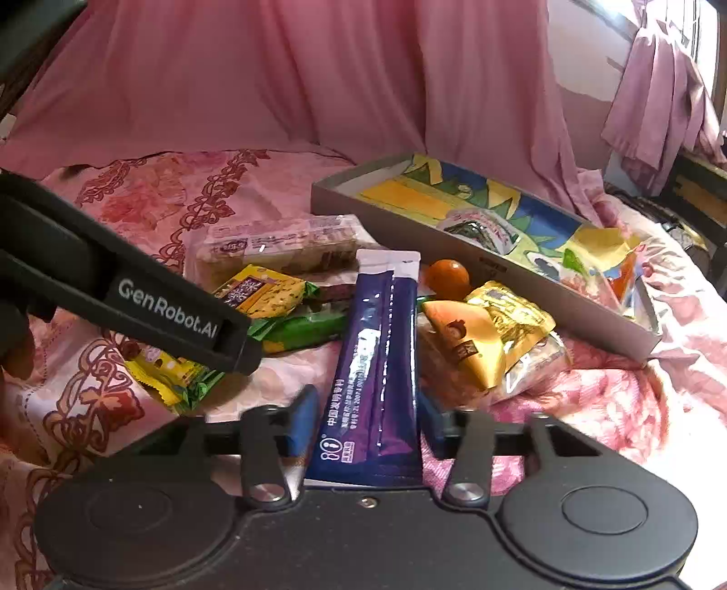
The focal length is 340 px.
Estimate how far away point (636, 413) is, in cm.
18.9
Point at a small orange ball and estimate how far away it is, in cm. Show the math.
Pixel: (448, 277)
Edges: (434, 292), (465, 268)
Span in the image = √((465 - 434)² + (292 - 268)²) = 39 px
Physical span ≈ 3.0 cm
Depth = focal length × physical span / span in the image = 340 × 3.0 / 39 = 26.2 cm
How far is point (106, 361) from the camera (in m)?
0.12
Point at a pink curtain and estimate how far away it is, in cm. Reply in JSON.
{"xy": [318, 68], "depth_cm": 45.4}
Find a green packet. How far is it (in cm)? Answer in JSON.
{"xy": [300, 329], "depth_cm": 19.2}
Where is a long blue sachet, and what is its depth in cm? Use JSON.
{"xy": [373, 363], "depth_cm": 14.1}
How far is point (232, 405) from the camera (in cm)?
15.2
